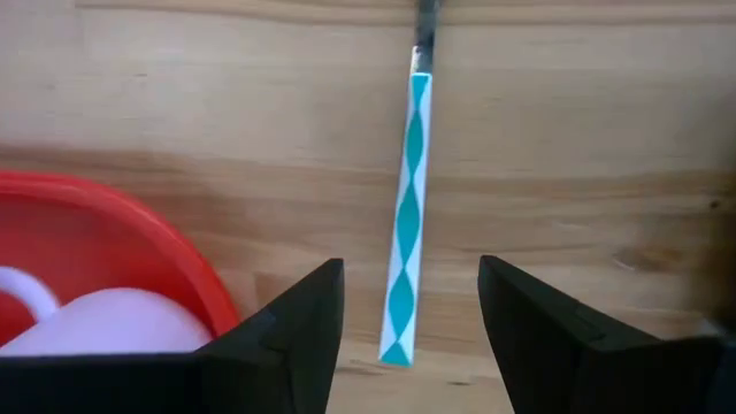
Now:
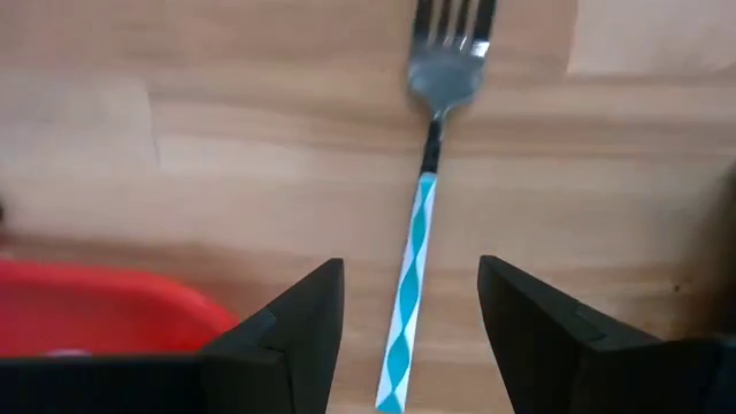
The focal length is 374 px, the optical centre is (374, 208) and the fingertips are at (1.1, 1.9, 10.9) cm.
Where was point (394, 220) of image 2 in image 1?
[385, 119]
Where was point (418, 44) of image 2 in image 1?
out of view
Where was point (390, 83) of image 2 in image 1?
out of view
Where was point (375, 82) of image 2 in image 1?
out of view
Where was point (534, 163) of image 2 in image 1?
[552, 35]
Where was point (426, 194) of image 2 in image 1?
[420, 95]
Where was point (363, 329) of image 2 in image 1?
[360, 253]
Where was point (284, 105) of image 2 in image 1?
out of view
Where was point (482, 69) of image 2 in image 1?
out of view
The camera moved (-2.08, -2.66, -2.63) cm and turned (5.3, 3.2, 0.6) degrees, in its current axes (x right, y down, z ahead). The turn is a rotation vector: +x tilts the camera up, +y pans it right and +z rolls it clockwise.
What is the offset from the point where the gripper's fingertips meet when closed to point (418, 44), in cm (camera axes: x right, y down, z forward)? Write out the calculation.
In image 1: out of view, so can't triangulate
Depth by eye ≈ 14.0 cm
Right of the camera = (x - centre x) · depth / focal length = (418 - 374) · 14.0 / 374 = 1.6 cm
Down from the camera = (y - centre y) · depth / focal length = (44 - 208) · 14.0 / 374 = -6.1 cm
Offset = (right, down, depth) - fingertips = (1.6, -6.1, 14.0) - (1.1, 1.9, 10.9) = (0.5, -8.0, 3.1) cm
Would closing now pinch that exact spot? no
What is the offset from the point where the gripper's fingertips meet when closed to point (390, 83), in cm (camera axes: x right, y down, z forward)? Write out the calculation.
In image 1: out of view, so can't triangulate
Depth by eye ≈ 14.6 cm
Right of the camera = (x - centre x) · depth / focal length = (390 - 374) · 14.6 / 374 = 0.6 cm
Down from the camera = (y - centre y) · depth / focal length = (83 - 208) · 14.6 / 374 = -4.9 cm
Offset = (right, down, depth) - fingertips = (0.6, -4.9, 14.6) - (1.1, 1.9, 10.9) = (-0.5, -6.8, 3.7) cm
Would closing now pinch that exact spot? no
